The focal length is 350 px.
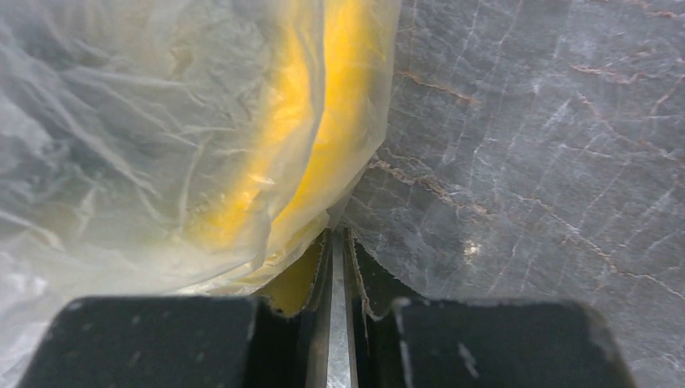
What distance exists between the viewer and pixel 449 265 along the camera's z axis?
14.4 centimetres

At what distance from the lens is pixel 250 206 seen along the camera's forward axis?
161 millimetres

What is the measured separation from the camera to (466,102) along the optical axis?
139 mm

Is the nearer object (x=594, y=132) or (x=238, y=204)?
(x=594, y=132)

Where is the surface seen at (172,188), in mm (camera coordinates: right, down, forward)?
(-82, -3, 169)

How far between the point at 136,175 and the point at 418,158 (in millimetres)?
136

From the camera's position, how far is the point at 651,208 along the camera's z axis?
4.95 inches

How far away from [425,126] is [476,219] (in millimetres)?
43

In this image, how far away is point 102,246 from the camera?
17.2 centimetres

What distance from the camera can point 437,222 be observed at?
0.144 meters

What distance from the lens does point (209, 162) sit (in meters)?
0.166

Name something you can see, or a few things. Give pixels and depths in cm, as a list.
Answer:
- yellow fruit (323, 121): 15.3 cm

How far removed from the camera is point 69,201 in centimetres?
17.5

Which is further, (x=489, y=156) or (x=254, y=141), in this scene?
(x=254, y=141)

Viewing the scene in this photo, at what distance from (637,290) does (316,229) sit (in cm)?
12.6

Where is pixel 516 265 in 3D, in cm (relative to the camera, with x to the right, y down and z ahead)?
(7.0, 2.8, 13.8)
